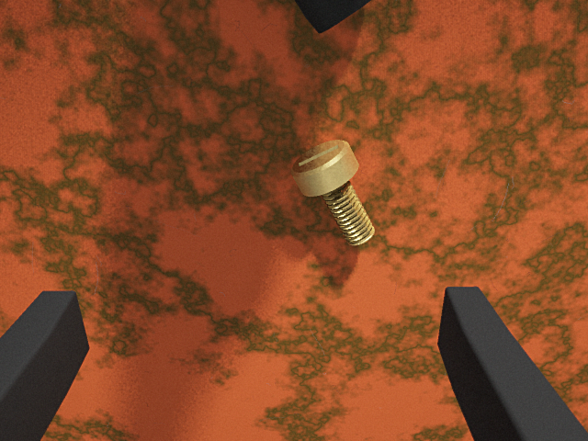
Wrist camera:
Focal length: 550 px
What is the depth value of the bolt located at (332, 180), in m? That's 0.185 meters.
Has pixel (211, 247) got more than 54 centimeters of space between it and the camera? no
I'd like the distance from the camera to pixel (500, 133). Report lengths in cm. Looks like 19.9 centimeters.
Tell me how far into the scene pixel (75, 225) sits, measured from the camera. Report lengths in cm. Depth: 22.2 centimeters.
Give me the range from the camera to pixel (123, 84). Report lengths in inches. 7.6 inches from the camera.
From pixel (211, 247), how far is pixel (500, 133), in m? ~0.120 meters
